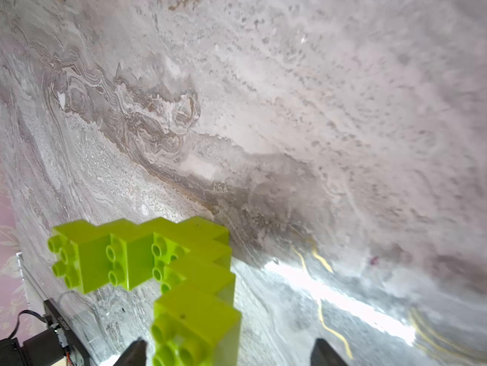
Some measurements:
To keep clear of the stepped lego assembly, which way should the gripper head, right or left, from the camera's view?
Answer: Right.
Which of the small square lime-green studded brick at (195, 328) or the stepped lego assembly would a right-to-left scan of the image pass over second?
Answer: The stepped lego assembly.
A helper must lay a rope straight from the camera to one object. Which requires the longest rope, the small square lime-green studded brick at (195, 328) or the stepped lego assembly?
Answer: The stepped lego assembly.
